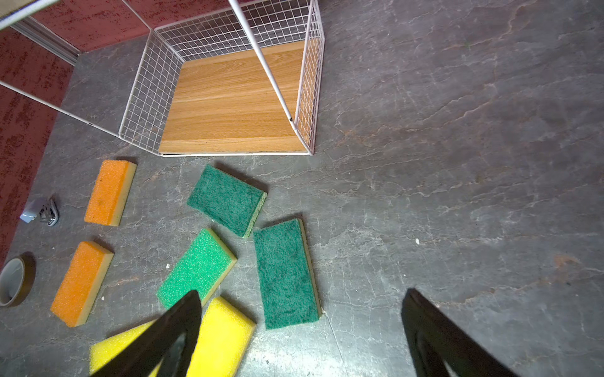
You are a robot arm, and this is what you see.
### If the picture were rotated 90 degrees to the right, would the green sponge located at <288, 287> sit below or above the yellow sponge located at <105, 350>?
Below.

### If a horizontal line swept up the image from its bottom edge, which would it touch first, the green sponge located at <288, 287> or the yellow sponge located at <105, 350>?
The yellow sponge.

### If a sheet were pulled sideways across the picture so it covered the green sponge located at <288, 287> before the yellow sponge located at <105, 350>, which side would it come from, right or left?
Right.

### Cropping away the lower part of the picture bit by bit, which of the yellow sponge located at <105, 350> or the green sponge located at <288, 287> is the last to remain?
The green sponge.

